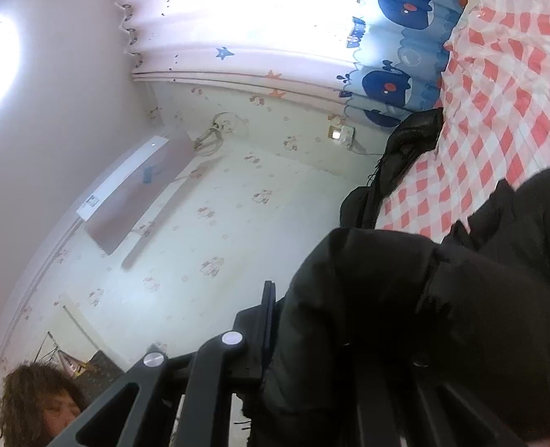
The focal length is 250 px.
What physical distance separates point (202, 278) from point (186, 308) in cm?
17.7

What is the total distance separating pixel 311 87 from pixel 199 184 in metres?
0.91

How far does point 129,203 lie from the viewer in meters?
1.27

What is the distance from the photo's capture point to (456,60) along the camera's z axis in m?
0.54

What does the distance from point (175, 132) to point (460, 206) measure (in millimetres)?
1651

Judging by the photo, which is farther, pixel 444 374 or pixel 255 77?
pixel 255 77

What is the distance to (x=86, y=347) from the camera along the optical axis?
0.91 metres

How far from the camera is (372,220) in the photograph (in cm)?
106.7

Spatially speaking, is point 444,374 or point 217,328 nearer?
point 444,374

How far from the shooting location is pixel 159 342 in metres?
0.99

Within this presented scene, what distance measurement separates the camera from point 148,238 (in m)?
1.32

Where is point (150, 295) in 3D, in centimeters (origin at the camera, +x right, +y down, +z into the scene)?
(-63.1, 35.7, 112.9)

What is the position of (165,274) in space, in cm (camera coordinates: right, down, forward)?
(-56.7, 25.9, 119.9)

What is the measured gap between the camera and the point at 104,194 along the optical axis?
120.5 cm

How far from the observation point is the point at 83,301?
107.1cm

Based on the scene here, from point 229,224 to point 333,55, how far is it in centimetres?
101.8

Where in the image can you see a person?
[42,413]

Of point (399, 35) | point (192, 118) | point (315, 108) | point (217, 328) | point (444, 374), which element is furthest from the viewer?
point (192, 118)
